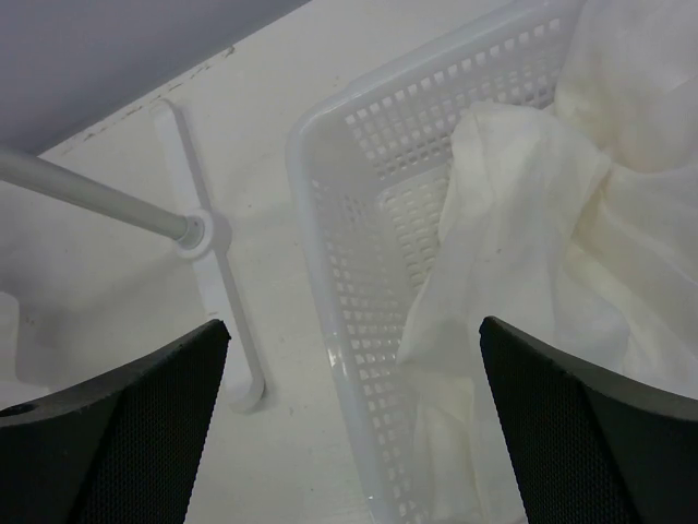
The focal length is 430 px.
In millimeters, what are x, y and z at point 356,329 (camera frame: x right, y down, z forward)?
(-1, 41, 293)

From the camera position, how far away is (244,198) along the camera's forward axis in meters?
0.459

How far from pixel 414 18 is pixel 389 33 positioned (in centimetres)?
2.9

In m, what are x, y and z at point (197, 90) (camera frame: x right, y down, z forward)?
(-0.195, -0.218, 0.518)

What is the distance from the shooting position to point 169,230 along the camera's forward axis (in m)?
0.405

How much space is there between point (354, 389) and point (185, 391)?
0.163 m

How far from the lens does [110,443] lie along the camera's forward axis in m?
0.081

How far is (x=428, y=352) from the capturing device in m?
0.264

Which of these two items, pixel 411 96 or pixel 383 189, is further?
pixel 383 189

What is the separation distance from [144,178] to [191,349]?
1.542ft

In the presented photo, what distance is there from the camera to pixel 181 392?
0.112m

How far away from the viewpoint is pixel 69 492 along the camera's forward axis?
6.9cm

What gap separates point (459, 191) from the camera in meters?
0.297

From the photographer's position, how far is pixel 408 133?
0.347m

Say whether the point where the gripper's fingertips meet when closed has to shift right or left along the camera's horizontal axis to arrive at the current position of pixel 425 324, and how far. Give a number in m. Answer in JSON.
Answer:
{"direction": "right", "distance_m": 0.042}

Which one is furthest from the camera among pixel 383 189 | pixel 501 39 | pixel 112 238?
pixel 112 238

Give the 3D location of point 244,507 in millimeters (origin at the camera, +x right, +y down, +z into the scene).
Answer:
(-102, 215, 385)

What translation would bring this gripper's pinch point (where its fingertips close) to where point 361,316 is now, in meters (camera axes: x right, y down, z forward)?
(0.004, 0.016, 0.157)

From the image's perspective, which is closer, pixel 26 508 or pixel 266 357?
pixel 26 508

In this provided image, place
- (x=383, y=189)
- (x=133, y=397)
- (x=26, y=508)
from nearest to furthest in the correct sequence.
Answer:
1. (x=26, y=508)
2. (x=133, y=397)
3. (x=383, y=189)

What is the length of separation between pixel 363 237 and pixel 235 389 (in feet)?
0.597

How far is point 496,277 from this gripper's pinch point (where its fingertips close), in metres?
0.123

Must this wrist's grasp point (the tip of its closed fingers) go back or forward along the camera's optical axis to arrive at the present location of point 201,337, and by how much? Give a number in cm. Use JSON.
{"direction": "back", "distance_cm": 2.1}

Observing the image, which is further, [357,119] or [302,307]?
[302,307]

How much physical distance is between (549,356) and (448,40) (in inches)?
10.28

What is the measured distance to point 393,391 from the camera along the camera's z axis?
299 mm

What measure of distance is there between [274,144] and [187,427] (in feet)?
1.279
